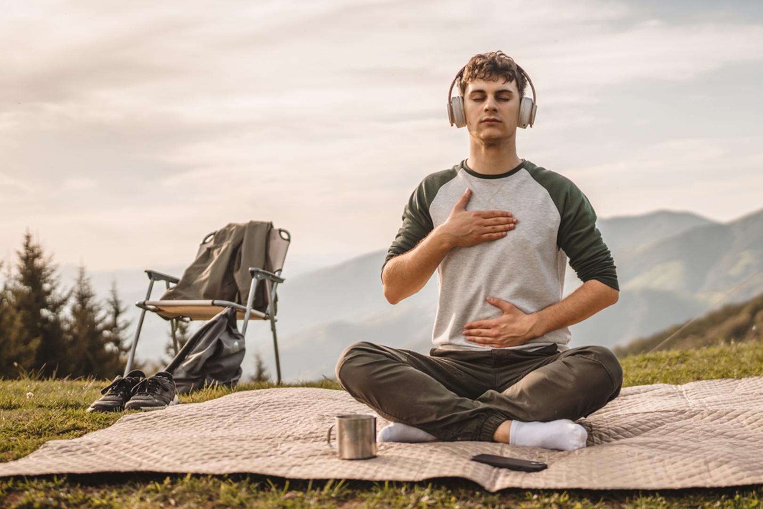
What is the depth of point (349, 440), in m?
2.31
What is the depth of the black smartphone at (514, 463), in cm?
221.7
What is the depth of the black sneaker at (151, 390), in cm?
396.7
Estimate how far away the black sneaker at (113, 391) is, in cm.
393.8
